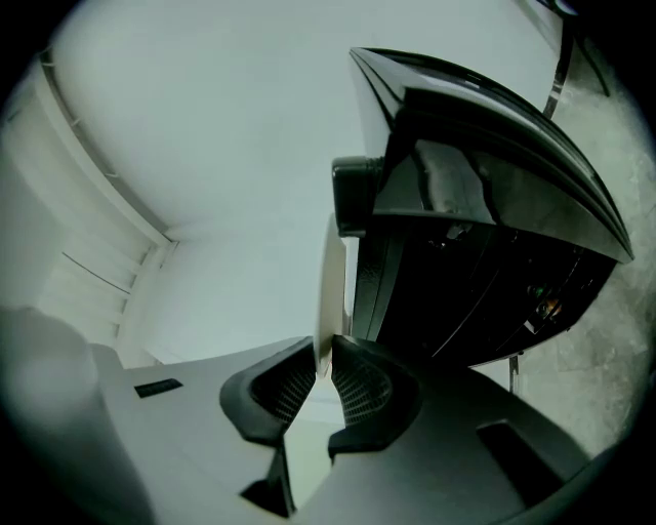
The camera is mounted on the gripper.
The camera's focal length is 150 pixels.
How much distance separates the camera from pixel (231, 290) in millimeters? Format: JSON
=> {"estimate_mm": 842}
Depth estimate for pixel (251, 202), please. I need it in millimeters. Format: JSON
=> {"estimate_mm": 825}
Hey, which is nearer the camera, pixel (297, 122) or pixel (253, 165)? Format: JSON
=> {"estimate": "pixel (297, 122)"}
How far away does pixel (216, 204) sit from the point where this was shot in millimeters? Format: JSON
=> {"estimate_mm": 843}
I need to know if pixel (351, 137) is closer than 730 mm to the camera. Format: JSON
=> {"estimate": true}
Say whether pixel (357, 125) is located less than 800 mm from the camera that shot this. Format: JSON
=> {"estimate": true}
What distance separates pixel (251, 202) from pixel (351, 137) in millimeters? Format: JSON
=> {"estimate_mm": 637}
